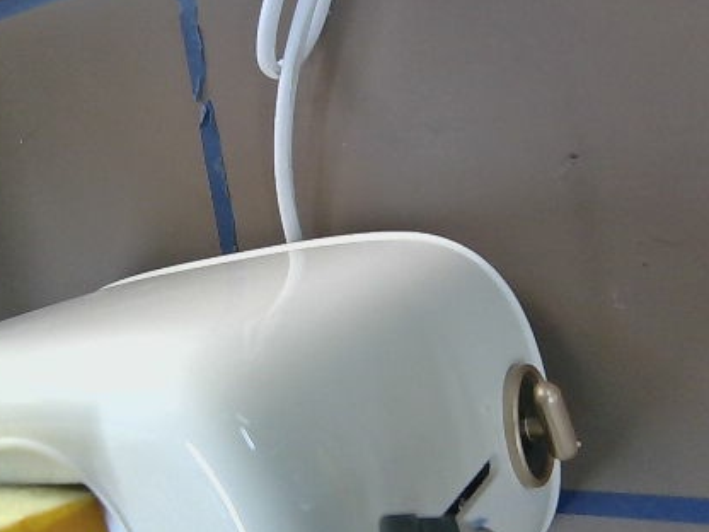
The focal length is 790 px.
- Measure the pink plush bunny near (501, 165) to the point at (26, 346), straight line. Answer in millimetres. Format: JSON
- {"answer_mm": null}
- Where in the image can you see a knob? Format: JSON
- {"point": [551, 420]}
